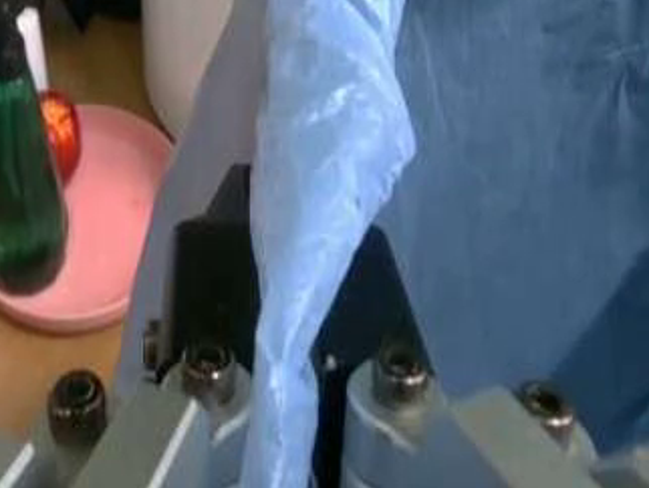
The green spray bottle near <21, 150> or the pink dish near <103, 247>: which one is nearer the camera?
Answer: the green spray bottle
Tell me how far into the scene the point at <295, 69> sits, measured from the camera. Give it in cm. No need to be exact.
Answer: approx. 10 cm
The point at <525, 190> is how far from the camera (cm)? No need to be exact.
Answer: approx. 23 cm
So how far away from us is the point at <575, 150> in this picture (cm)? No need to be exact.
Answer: approx. 22 cm
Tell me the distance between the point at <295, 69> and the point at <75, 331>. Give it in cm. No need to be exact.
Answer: approx. 48 cm
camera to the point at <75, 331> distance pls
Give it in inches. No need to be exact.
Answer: approx. 21 in
